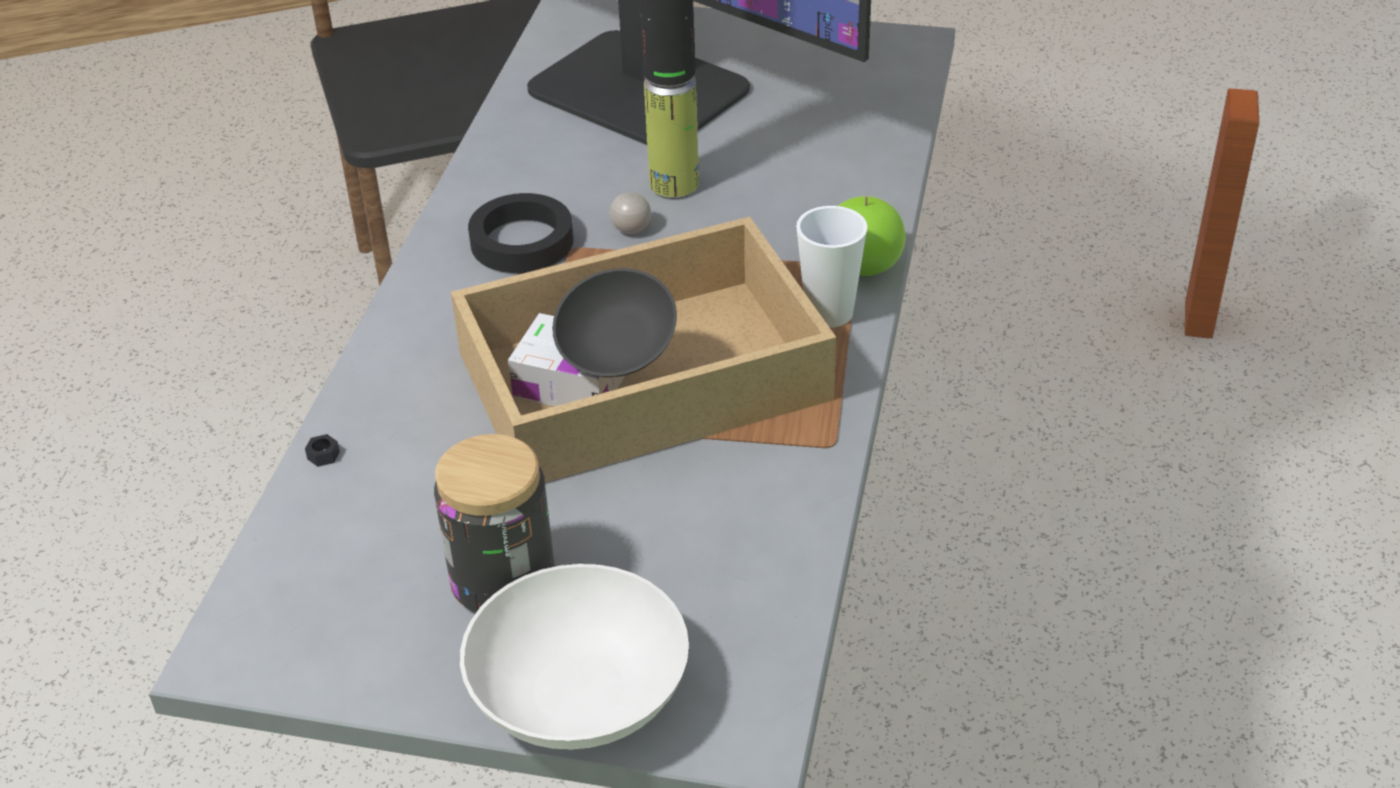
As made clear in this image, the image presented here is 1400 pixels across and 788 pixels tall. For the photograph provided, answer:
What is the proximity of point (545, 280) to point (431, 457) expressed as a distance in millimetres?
204

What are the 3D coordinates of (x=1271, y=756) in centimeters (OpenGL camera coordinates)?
(77.8, -49.4, -238.1)

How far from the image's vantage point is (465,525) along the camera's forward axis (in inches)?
53.09

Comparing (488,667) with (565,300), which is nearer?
(488,667)

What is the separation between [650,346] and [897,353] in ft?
4.969

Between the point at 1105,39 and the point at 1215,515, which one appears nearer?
the point at 1215,515

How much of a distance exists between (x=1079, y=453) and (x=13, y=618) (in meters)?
1.679

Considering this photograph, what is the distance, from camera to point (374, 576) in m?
1.458

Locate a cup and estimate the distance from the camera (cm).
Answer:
[831,260], 162.1 cm

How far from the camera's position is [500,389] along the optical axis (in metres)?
1.515

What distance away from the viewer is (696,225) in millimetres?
1820

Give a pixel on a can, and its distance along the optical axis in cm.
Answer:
[672, 139], 180.3 cm

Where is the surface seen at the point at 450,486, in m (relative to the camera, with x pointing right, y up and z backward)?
(-0.192, -0.071, -1.349)

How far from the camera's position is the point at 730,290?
1.728 metres

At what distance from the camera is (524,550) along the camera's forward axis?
1.376 m

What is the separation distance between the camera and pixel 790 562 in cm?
145.8

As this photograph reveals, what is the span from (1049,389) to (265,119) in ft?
5.745

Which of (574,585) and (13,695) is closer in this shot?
(574,585)

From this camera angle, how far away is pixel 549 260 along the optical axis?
1.765 metres
